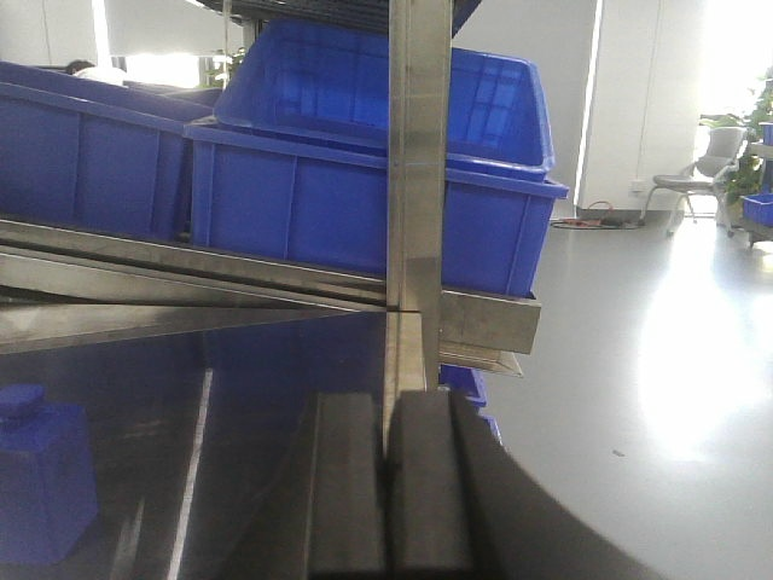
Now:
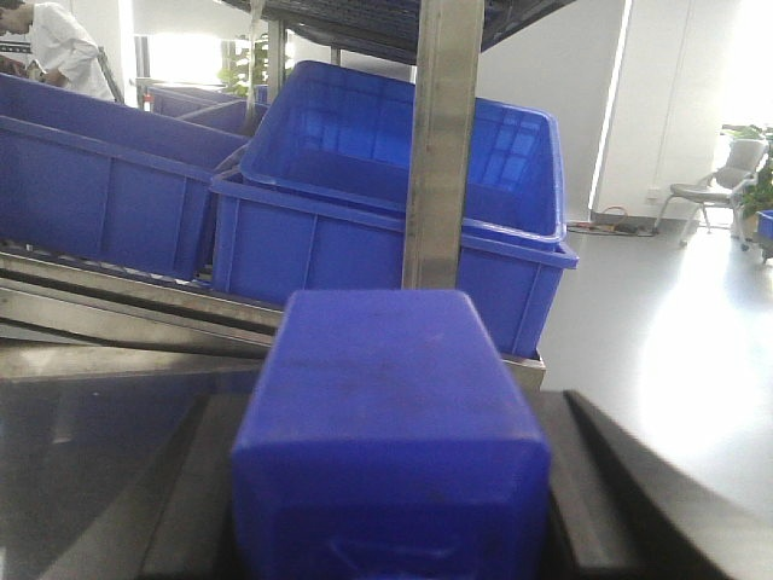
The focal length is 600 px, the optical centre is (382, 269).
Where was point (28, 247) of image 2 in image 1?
out of view
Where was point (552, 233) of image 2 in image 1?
[540, 164]
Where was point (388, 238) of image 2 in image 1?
[371, 178]
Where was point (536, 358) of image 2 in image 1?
[532, 297]
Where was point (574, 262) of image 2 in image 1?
[564, 191]
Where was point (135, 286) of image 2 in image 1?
[110, 243]
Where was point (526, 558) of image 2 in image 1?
out of view
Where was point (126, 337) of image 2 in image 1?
[102, 294]
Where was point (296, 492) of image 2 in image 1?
out of view
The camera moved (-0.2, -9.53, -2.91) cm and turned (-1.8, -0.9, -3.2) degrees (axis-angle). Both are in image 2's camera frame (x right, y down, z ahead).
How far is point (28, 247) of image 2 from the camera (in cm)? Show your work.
In image 1: out of view, so can't triangulate
Depth ≈ 83.0 cm
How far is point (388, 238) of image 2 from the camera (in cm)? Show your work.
In image 1: (371, 178)
Lens distortion: small
With the camera's turn undone = (371, 178) rotated by (1.8, 0.9, 3.2) degrees = (386, 158)
Disparity in y = 158 - 238 = -80 px
Pixels from centre = 158 - 269 = -111 px
Depth = (focal length * move down - pixels from centre * move ahead) / disparity = (600 * (-9.53) - (-111) * (-2.91)) / (-80) = (-5718 - 323.01) / (-80) = -6041.01 / (-80) = 75.5 cm
